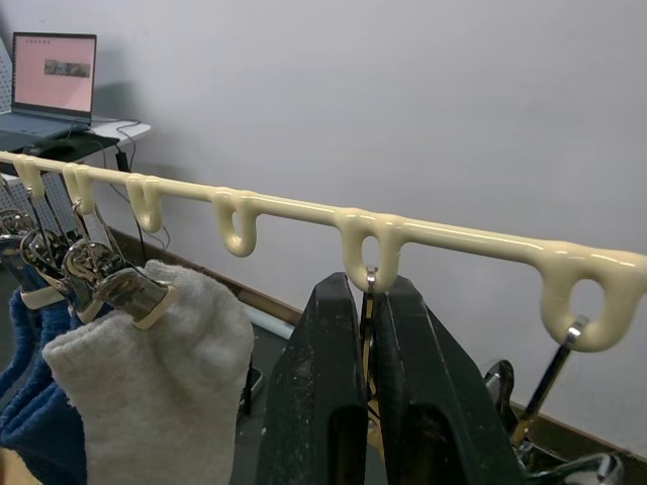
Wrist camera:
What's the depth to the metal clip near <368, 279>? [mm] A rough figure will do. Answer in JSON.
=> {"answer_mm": 86}
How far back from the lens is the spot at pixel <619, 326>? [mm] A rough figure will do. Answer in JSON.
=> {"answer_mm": 70}
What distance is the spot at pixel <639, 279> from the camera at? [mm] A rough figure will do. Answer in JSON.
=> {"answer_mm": 67}
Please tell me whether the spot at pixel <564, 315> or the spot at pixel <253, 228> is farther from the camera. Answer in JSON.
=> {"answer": "spot at pixel <253, 228>"}
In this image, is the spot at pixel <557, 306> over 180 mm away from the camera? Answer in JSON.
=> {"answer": false}
